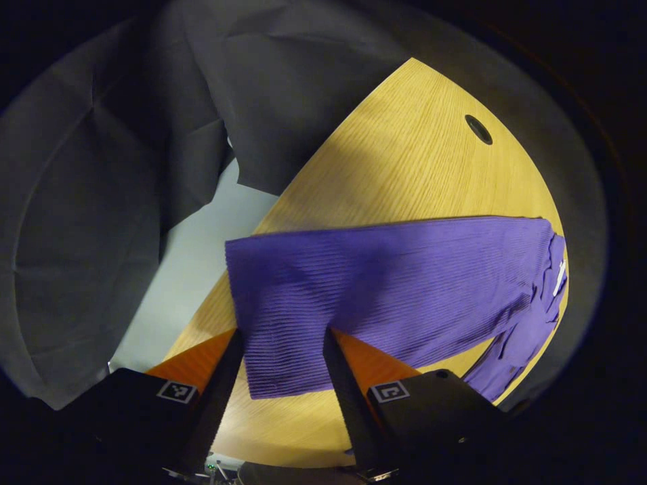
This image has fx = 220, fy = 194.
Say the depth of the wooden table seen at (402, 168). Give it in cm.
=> Close to 15.2 cm.
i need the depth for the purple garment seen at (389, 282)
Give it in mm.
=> It's about 146 mm away.
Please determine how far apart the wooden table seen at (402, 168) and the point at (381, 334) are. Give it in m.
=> I get 0.141 m.
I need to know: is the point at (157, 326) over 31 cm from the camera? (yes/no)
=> yes
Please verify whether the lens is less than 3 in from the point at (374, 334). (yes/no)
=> no
